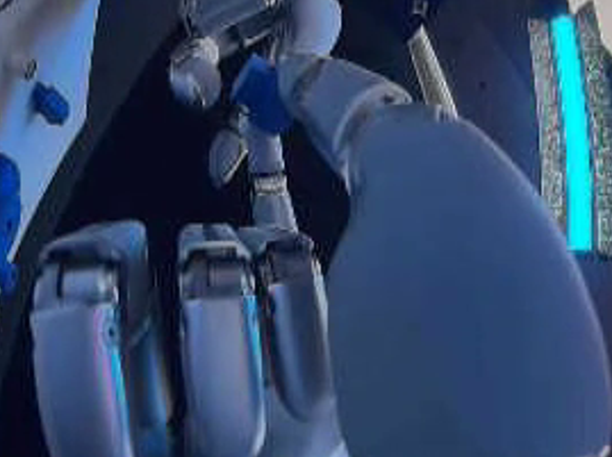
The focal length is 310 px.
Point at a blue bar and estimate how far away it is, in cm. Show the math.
Position in the image: (565, 48)
Opposite edges: (565, 16), (584, 252)
Apparent span = √((584 − 565)² + (252 − 16)²) = 237 px
True span ≈ 34.7 cm
Depth = focal length × true span ÷ apparent span = 310 × 34.7 ÷ 237 = 45.4 cm
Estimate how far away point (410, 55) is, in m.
2.744
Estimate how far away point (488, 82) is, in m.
1.999
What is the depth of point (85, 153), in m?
0.291
